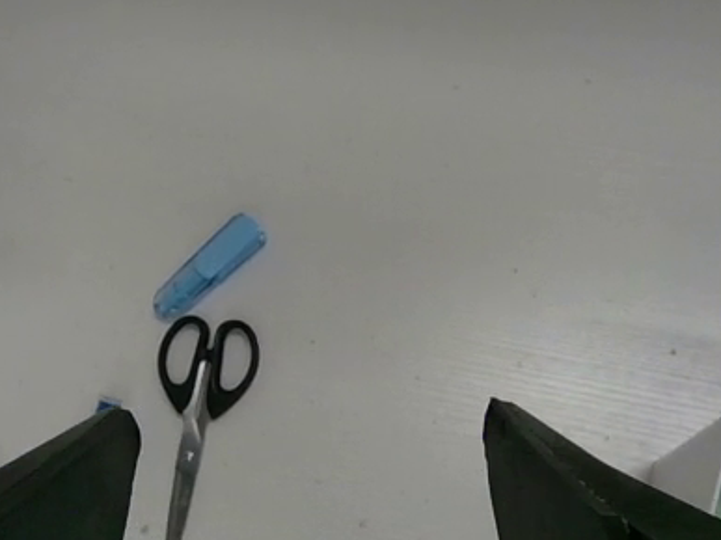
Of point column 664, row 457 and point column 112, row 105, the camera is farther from point column 112, row 105.
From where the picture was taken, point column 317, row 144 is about 19.7 inches away.
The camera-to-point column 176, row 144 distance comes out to 20.2 inches.
